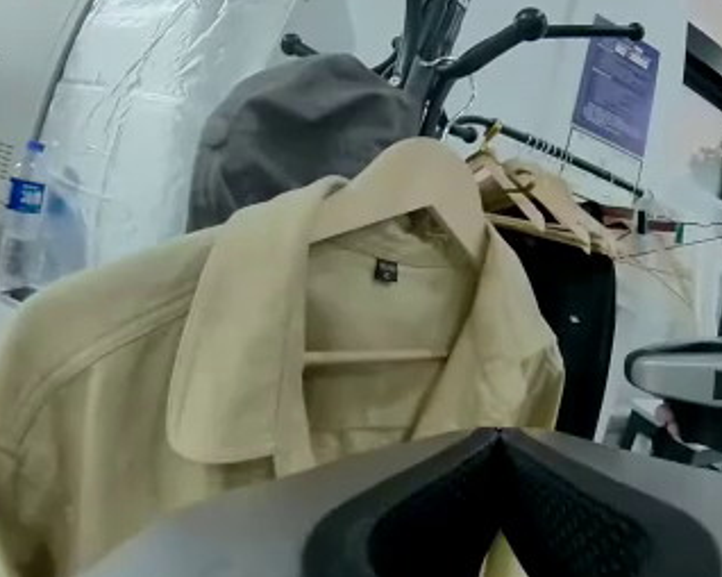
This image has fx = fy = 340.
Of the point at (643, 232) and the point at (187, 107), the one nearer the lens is the point at (187, 107).
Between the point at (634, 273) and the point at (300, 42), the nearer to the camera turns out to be the point at (300, 42).
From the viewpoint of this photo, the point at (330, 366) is 9.4 inches away.
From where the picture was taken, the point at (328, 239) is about 8.2 inches away.
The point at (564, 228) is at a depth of 22.6 inches.
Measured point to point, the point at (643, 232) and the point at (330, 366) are 31.1 inches apart.
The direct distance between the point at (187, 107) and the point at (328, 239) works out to 16.9 inches.
